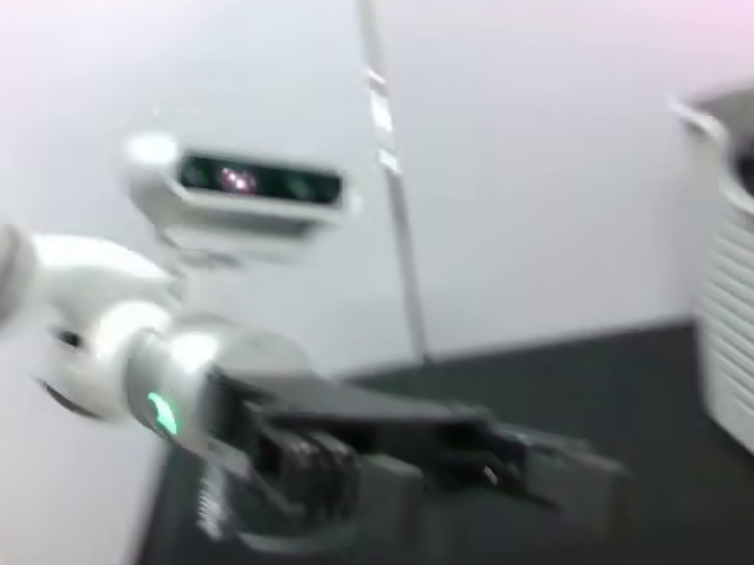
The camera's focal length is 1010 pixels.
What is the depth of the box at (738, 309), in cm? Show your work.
True size ~ 20.1 cm
Endpoints: (738, 89), (738, 439)
Size in the image = 439 - 89 = 350 px
Distance = focal length * true size / size in the image = 1010 * 20.1 / 350 = 58.0 cm
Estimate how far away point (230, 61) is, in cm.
70.7
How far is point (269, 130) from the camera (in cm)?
72.3
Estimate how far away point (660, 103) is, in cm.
71.4
